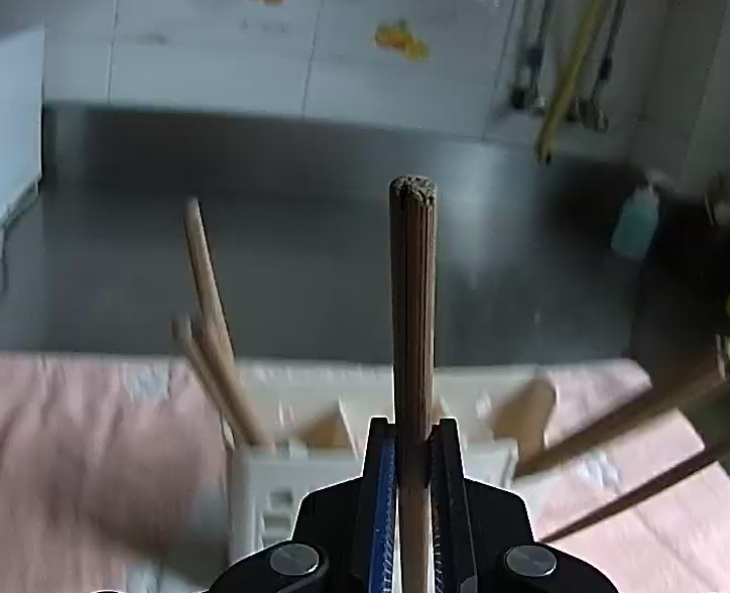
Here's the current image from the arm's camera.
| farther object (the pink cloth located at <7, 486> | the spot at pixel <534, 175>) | the spot at pixel <534, 175> |
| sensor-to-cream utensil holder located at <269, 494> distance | 0.30 meters |
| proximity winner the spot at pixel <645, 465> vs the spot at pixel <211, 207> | the spot at pixel <645, 465> |
